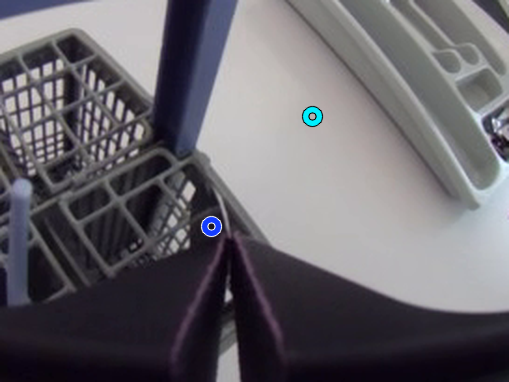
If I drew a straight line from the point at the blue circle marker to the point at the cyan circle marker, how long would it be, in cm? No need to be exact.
24 centimeters.
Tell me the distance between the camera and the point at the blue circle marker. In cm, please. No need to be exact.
15 centimeters.
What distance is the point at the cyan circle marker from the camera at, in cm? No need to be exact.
37 centimeters.
